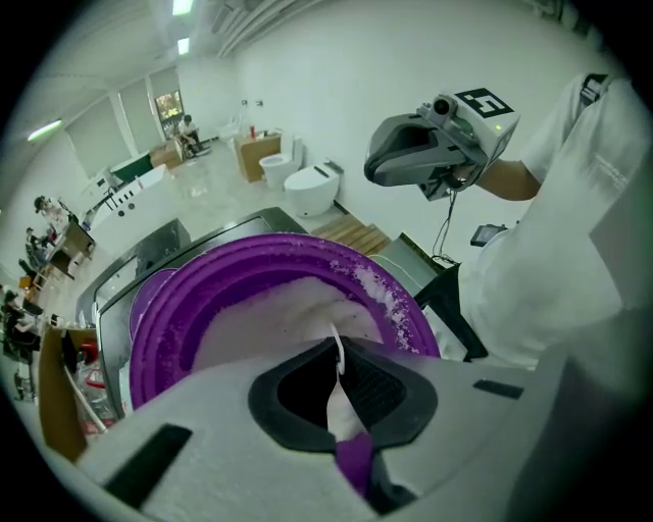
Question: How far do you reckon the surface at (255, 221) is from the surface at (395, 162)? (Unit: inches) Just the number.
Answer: 11.5

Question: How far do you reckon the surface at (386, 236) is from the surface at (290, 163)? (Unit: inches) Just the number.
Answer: 65.4

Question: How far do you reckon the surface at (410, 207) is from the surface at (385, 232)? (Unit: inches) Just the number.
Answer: 17.1

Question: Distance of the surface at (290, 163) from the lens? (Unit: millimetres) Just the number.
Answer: 1947

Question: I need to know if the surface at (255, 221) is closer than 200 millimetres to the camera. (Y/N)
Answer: N.

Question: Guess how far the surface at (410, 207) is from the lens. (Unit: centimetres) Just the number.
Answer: 130.1

